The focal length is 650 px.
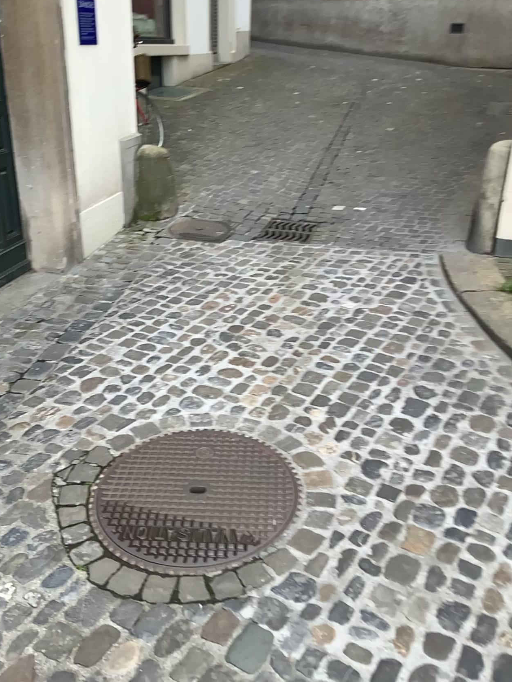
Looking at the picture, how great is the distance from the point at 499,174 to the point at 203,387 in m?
2.44

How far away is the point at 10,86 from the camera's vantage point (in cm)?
361

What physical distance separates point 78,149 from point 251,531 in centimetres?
296

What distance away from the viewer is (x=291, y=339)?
129 inches

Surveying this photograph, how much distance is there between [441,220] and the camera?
492 cm

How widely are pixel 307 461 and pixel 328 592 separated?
0.62 m

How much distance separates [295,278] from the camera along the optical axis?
4.02m

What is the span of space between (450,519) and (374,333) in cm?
134

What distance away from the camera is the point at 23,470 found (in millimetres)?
2341

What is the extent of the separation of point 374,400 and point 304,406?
0.31m

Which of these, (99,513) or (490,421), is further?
(490,421)

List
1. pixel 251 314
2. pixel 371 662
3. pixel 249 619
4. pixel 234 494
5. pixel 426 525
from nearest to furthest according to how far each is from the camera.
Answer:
pixel 371 662 → pixel 249 619 → pixel 426 525 → pixel 234 494 → pixel 251 314

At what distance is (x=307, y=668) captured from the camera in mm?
1652

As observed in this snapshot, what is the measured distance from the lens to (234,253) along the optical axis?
447 cm

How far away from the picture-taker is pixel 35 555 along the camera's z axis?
199 cm

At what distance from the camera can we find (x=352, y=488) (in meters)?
2.28

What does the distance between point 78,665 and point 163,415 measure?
116cm

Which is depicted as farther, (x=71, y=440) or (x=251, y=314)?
(x=251, y=314)

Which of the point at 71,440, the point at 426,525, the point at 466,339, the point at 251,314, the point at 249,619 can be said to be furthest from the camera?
the point at 251,314

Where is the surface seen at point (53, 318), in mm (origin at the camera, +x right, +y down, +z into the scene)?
(-1102, -127, 3529)

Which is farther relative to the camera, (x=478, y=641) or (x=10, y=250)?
(x=10, y=250)

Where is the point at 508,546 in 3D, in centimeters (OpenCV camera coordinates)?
(79, 64, 204)

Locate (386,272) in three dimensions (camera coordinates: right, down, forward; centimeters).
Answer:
(82, -44, 409)
